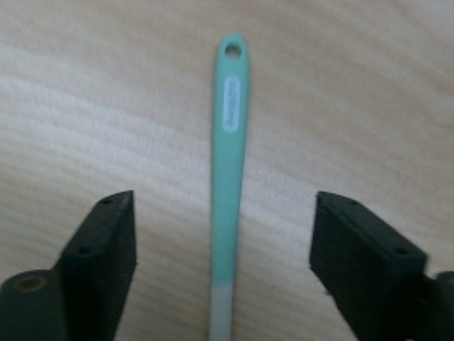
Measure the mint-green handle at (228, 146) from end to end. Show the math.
Physical size ≈ 10.9 cm
Edge pixels: (224, 282), (233, 35)
Size in pixels = sqrt((233 - 224)^2 + (282 - 35)^2) = 247 px
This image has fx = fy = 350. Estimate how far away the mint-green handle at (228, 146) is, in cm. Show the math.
Depth = focal length * physical size / size in pixels = 350 * 10.9 / 247 = 15.4 cm
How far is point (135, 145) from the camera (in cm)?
15.7
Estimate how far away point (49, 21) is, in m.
0.160
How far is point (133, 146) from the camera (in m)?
0.157
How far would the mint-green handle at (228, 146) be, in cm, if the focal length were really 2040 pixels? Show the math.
Depth = focal length * physical size / size in pixels = 2040 * 10.9 / 247 = 90.0 cm
